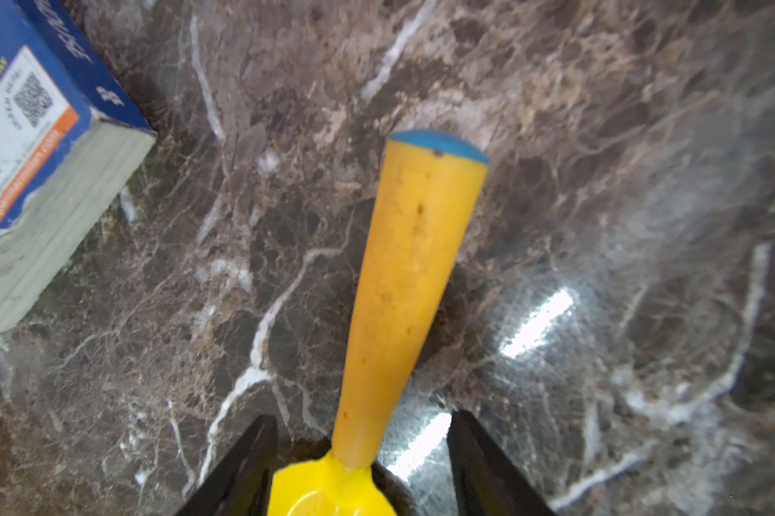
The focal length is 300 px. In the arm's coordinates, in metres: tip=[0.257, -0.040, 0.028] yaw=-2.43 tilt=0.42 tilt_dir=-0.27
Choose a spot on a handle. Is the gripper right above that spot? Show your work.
Handle: at (409, 283)
Going straight down, the gripper lands at: (359, 431)
Offset right in the picture ≈ 0.016 m
Offset up in the picture ≈ 0.049 m
Picture right, in the arm's axes = (cos(yaw), sin(yaw)) = (cos(-2.43), sin(-2.43)) = (-0.757, -0.653)
Picture up, in the arm's axes = (-sin(yaw), cos(yaw)) = (0.653, -0.757)
Move = offset right × picture right + offset up × picture up = 0.016 × (-0.757, -0.653) + 0.049 × (0.653, -0.757) = (0.020, -0.048) m
Goal = tip + move = (0.257, -0.040) + (0.020, -0.048) = (0.277, -0.088) m
Length of the move = √(0.020² + (-0.048)²) = 0.052 m
Lined up (within 0.02 m)? 0.052 ≥ 0.02, so no
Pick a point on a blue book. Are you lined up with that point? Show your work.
Blue book: at (7, 137)
Going straight down, the gripper lands at: (359, 431)
Offset right in the picture ≈ -0.121 m
Offset up in the picture ≈ 0.089 m
Picture right, in the arm's axes = (cos(yaw), sin(yaw)) = (cos(-2.43), sin(-2.43)) = (-0.757, -0.653)
Picture up, in the arm's axes = (-sin(yaw), cos(yaw)) = (0.653, -0.757)
Move = offset right × picture right + offset up × picture up = -0.121 × (-0.757, -0.653) + 0.089 × (0.653, -0.757) = (0.150, 0.012) m
Goal = tip + move = (0.257, -0.040) + (0.150, 0.012) = (0.407, -0.028) m
Length of the move = √(0.150² + 0.012²) = 0.150 m
Lined up (within 0.02 m)? 0.150 ≥ 0.02, so no
